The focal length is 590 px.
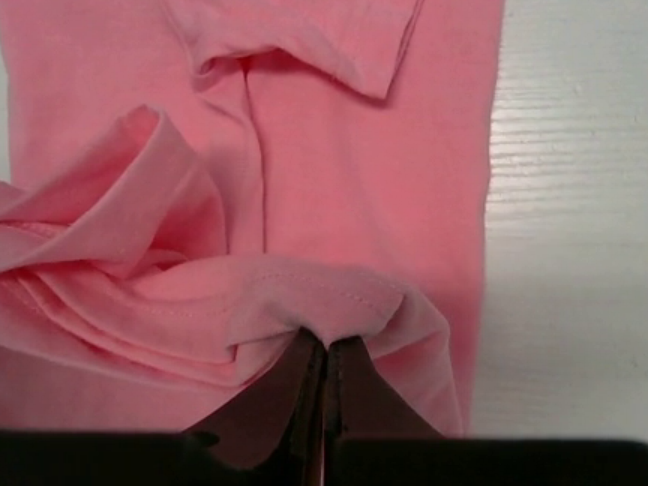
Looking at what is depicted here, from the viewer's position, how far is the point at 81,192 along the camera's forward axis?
0.580ft

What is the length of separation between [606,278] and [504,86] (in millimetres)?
84

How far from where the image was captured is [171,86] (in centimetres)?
24.9

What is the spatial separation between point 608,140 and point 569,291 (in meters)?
0.06

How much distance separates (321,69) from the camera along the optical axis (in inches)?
9.19

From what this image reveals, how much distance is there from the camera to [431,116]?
230mm

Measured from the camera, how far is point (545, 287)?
22.3cm

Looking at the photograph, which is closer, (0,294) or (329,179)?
(0,294)

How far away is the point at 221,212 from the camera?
221 mm

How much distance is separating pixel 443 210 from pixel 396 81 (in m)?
0.05

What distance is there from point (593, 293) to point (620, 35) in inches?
3.85

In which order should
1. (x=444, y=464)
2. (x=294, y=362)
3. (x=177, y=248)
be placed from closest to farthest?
(x=444, y=464) → (x=294, y=362) → (x=177, y=248)

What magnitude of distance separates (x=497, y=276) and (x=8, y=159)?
21.4 cm

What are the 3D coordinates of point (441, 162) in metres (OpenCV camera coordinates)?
(0.046, -0.031, 0.230)

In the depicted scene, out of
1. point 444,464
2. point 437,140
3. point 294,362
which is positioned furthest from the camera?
point 437,140

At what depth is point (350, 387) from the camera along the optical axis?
0.10 m

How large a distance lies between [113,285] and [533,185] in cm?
15.5

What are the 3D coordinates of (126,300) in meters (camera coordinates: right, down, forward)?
(-0.056, 0.017, 0.171)

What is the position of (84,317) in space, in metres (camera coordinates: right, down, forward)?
(-0.066, 0.021, 0.166)

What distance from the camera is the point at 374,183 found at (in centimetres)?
23.5

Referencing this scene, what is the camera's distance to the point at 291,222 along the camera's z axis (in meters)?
0.24

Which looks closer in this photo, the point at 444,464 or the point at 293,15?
the point at 444,464

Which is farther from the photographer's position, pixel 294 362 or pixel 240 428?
pixel 294 362
